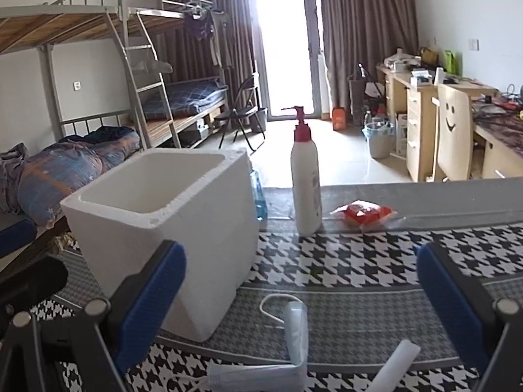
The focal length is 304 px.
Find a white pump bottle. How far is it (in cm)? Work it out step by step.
Pixel: (306, 178)
Edge pixels: (300, 107), (309, 235)
Size in pixels = √((309 − 300)² + (235 − 107)²) = 128 px
True size ≈ 19.3 cm
Depth = focal length × true size ÷ size in pixels = 304 × 19.3 ÷ 128 = 45.8 cm
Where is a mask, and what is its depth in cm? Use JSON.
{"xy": [295, 378], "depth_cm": 20.4}
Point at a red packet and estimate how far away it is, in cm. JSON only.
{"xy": [364, 213], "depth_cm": 46.3}
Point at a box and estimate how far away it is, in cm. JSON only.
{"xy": [161, 227], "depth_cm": 22.1}
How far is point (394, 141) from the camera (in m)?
2.633
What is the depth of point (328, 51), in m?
3.617
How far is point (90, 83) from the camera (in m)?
2.445
